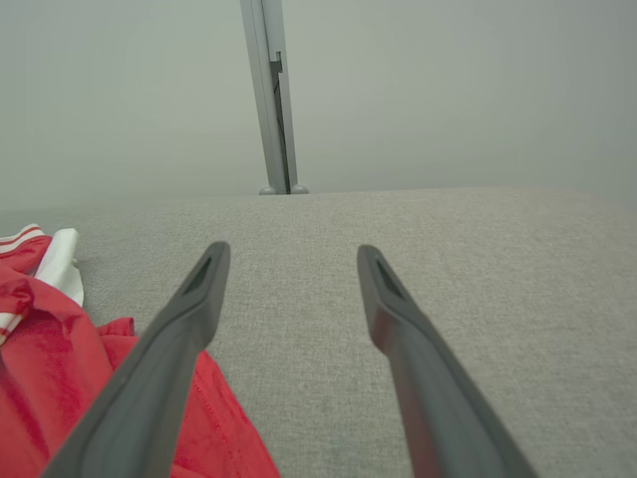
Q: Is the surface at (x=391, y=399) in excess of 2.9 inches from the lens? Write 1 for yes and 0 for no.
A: 1
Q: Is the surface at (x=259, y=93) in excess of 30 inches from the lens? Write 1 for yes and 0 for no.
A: 0
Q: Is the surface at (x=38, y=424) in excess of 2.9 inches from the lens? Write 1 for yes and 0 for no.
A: 1
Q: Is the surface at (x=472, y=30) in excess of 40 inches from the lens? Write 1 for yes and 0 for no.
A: 0
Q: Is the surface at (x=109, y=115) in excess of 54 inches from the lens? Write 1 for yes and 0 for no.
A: 0
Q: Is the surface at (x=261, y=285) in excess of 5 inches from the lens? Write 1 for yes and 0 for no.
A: 1
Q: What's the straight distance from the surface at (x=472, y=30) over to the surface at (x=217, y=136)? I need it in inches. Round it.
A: ~19 inches.
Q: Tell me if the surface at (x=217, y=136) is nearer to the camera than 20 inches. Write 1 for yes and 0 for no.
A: 0
